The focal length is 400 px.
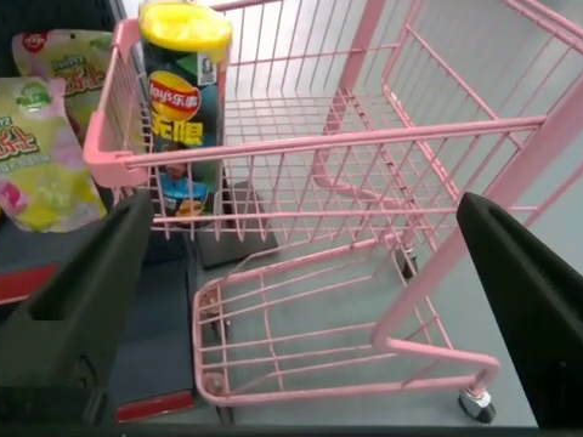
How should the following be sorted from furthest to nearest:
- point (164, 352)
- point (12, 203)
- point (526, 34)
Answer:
point (526, 34) > point (164, 352) > point (12, 203)

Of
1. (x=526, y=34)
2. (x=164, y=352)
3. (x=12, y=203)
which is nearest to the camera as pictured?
(x=12, y=203)

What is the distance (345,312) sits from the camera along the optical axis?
103.2 centimetres

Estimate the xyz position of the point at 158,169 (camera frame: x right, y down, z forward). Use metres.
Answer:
(-0.116, -0.042, 0.340)

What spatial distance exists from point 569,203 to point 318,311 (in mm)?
942

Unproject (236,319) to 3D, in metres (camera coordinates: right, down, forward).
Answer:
(-0.141, 0.256, 0.993)

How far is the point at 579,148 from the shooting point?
1.49m

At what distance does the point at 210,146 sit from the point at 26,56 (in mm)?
404

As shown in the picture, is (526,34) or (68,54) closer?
(68,54)

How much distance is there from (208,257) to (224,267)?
0.05 m

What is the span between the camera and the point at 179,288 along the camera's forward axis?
0.93 meters

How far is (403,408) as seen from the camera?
90.1 cm

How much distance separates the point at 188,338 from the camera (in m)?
0.86

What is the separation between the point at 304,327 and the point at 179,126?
77.0 cm

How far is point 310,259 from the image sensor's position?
1.07 meters

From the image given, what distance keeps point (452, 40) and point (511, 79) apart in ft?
1.45

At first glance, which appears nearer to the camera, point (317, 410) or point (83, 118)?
point (83, 118)

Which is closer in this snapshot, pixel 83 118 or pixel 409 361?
pixel 83 118

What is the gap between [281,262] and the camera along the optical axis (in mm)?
1063

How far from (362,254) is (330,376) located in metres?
0.35

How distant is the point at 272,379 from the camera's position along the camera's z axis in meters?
0.89

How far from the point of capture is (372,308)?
1.04 m

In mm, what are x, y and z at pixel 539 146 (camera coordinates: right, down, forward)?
(215, -63, 357)
